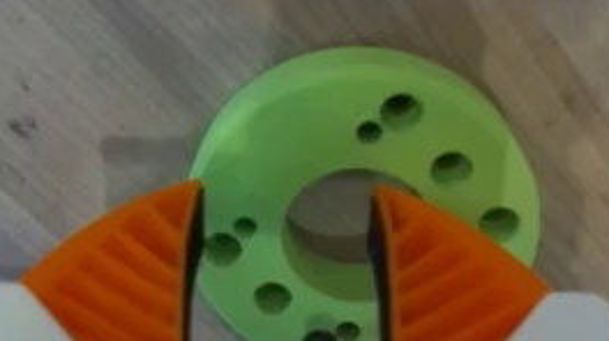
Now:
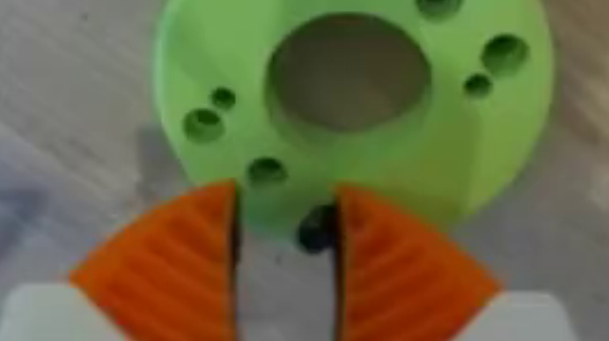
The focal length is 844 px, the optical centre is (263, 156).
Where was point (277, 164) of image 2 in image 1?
[284, 290]
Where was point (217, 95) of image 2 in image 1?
[240, 223]
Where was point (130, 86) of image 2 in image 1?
hidden
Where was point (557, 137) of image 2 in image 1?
hidden
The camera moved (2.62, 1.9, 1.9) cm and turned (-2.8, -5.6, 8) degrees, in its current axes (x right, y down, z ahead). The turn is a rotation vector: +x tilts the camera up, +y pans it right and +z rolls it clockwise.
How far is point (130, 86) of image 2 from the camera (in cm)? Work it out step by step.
Match in image 1: hidden, so can't triangulate
Depth: about 21.1 cm
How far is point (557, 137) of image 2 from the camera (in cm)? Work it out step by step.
Match in image 1: hidden, so can't triangulate
Depth: about 20.7 cm
